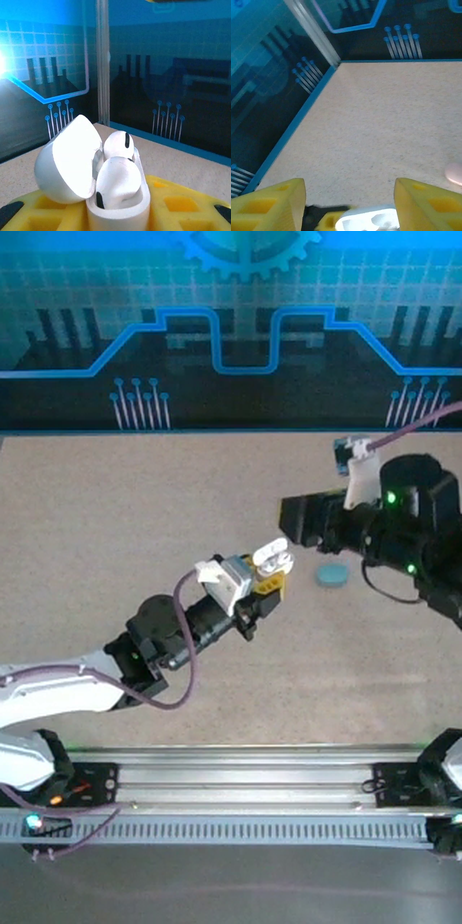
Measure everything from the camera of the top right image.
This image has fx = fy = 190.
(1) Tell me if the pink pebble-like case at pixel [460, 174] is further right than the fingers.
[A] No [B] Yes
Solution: B
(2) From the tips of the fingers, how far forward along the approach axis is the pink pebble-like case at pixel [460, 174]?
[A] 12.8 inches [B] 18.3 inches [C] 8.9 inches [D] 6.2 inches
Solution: C
